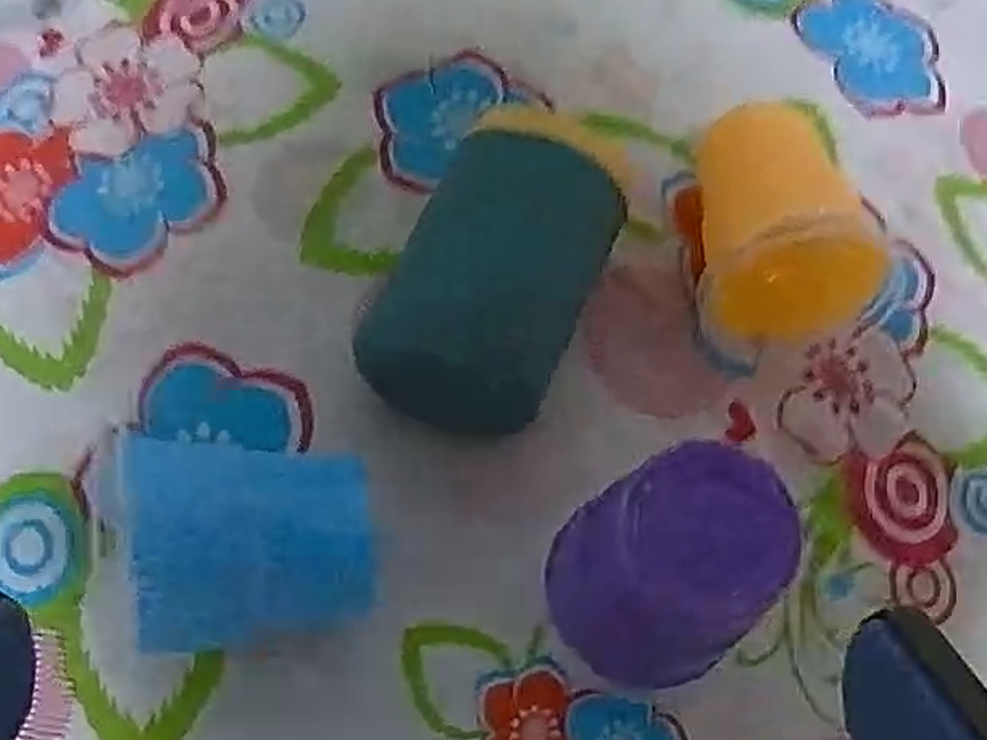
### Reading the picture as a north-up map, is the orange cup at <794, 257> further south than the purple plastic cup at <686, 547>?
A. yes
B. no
B.

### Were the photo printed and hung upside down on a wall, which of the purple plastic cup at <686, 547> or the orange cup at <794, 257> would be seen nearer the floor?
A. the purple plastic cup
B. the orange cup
B.

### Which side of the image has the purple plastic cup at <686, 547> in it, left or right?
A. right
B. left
A.

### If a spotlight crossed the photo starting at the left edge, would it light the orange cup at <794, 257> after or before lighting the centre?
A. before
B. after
B.

